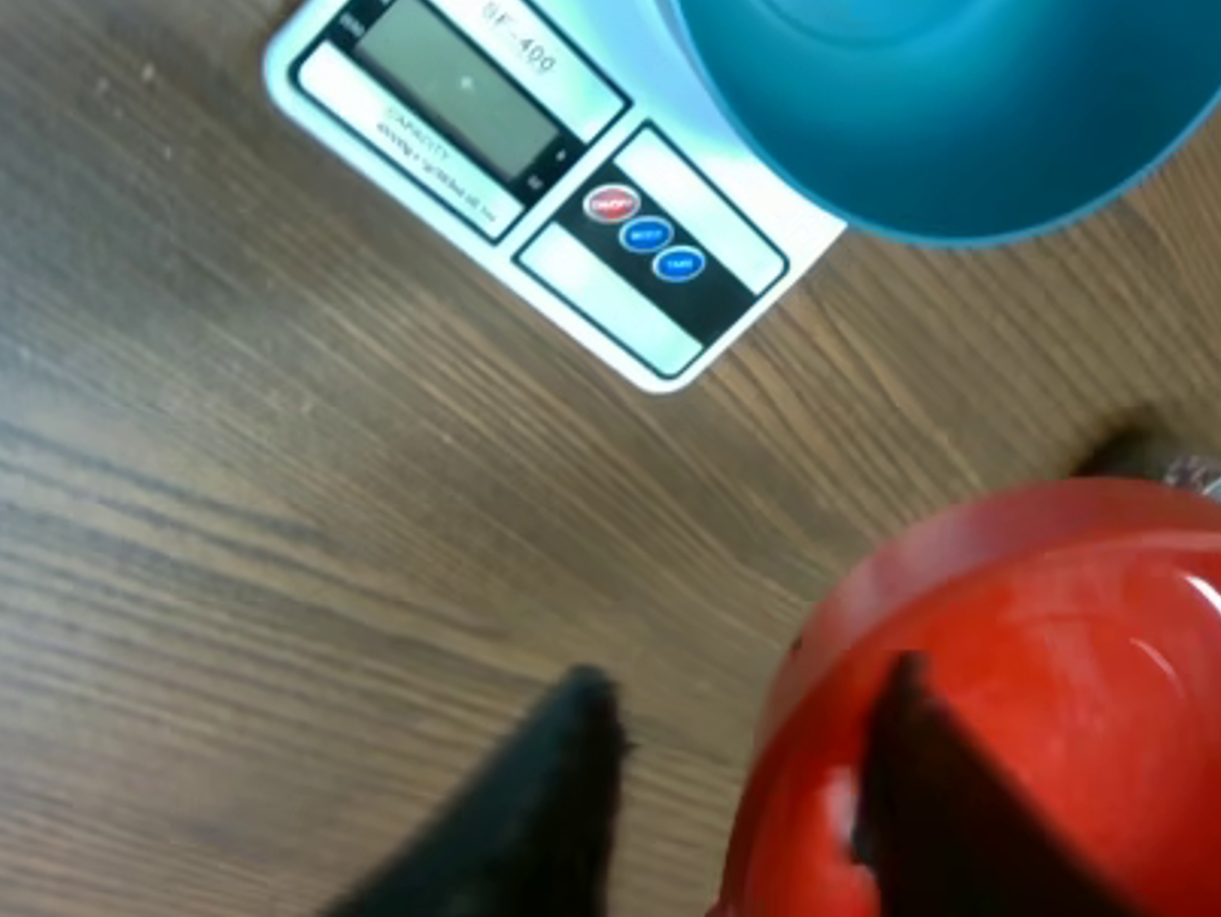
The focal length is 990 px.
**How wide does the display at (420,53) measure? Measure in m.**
0.019 meters

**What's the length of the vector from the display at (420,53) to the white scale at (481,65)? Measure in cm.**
1.5 centimeters

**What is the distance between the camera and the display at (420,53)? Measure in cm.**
24.3 centimeters

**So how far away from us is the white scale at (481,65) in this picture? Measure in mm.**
250 millimeters

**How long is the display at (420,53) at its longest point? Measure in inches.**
2.0 inches

